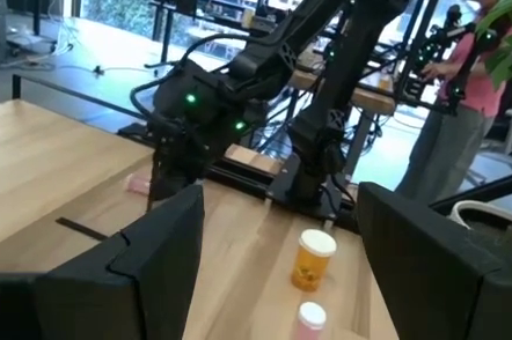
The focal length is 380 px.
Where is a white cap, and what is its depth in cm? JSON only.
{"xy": [317, 242], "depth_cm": 46.5}
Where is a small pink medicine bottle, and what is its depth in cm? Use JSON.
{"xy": [313, 316], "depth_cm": 35.7}
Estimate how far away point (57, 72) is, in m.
3.529
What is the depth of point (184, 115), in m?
0.457
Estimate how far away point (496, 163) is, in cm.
339.8
